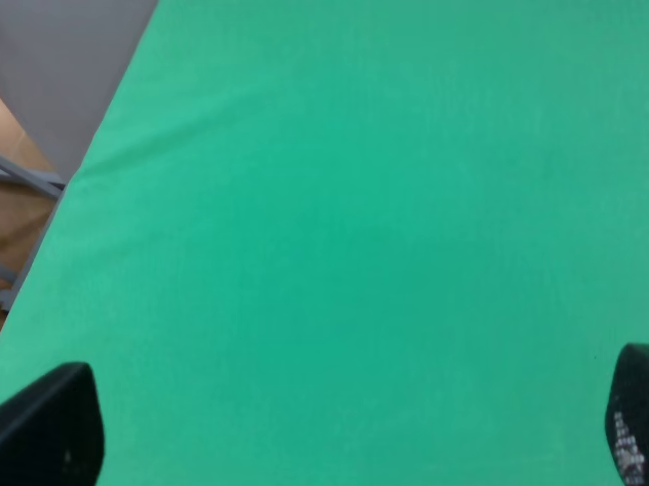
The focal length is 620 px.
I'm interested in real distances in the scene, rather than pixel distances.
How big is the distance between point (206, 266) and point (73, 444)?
12.25 inches

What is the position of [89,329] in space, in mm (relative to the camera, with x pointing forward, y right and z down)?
(387, -144, 53)

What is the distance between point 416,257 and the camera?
1.302 ft

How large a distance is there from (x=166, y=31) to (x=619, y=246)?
0.38 meters

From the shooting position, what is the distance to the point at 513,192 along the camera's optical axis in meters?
0.42

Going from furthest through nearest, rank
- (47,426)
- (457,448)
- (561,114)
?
(561,114)
(457,448)
(47,426)

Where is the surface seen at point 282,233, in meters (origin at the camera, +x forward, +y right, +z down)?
(0.413, -0.028, -0.006)

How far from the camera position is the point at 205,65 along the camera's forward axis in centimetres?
49.8

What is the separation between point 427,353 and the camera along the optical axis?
364 mm

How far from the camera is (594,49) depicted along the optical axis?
18.73 inches

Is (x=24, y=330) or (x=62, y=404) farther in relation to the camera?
(x=24, y=330)

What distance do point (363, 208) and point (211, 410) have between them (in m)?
0.16

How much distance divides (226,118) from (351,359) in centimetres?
21.2

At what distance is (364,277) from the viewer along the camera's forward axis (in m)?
0.39

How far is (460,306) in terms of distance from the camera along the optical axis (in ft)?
1.24

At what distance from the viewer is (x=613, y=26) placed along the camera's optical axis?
19.17 inches

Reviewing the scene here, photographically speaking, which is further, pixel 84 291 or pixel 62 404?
pixel 84 291

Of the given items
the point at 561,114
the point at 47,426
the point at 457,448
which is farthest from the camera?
the point at 561,114

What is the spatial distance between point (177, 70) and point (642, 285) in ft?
1.20

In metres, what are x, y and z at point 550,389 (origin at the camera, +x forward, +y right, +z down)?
(0.349, 0.125, 0.081)

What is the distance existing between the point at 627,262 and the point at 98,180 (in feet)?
1.17

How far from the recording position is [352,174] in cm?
43.3

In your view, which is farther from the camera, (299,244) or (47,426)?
(299,244)
